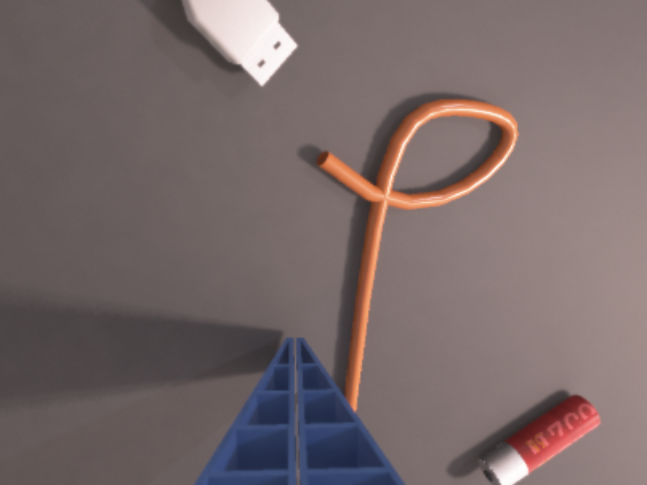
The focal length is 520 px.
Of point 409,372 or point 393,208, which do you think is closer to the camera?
point 393,208

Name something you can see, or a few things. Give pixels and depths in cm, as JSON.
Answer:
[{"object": "battery", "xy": [538, 442], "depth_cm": 26.9}, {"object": "plug", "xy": [236, 18], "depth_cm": 12.4}]

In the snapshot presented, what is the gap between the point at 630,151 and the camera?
0.227 metres

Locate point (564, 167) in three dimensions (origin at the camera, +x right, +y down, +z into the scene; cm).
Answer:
(9.6, -3.0, 21.3)

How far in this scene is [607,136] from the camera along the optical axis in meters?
0.217

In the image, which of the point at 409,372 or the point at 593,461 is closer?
the point at 409,372

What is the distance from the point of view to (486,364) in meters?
0.245

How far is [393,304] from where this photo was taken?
20.2 centimetres

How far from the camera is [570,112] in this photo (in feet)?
0.662

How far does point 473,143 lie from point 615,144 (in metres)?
0.076

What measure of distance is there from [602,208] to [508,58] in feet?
0.314

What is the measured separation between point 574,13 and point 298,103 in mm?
106

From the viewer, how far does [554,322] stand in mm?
255

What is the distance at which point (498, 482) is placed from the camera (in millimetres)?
263

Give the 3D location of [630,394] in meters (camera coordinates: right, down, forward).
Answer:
(0.185, 0.092, 0.323)

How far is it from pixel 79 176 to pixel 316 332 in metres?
0.098

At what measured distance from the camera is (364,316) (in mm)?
190
